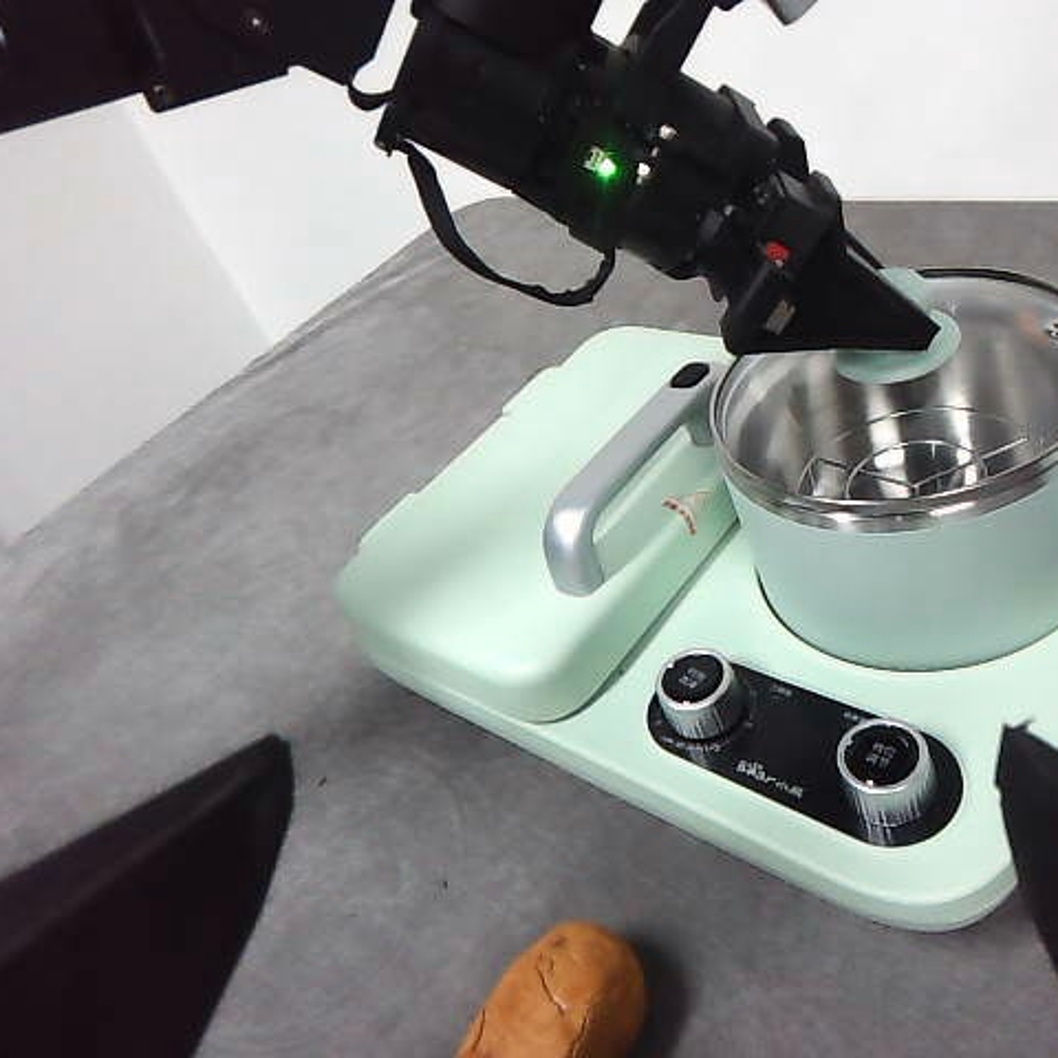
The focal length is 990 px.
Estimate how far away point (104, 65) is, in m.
0.302
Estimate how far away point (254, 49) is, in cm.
31.7
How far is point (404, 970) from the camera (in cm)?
43.5
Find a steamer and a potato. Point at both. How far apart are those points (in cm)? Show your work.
Steamer: pixel (924, 563), depth ≈ 36.4 cm
Potato: pixel (558, 999), depth ≈ 35.6 cm
Gap across the image ≈ 20.5 cm
Depth gap = 36.4 − 35.6 = 0.8 cm
Total distance = √(gap across the image² + depth gap²) = √(20.5² + 0.8²) = 20.5 cm
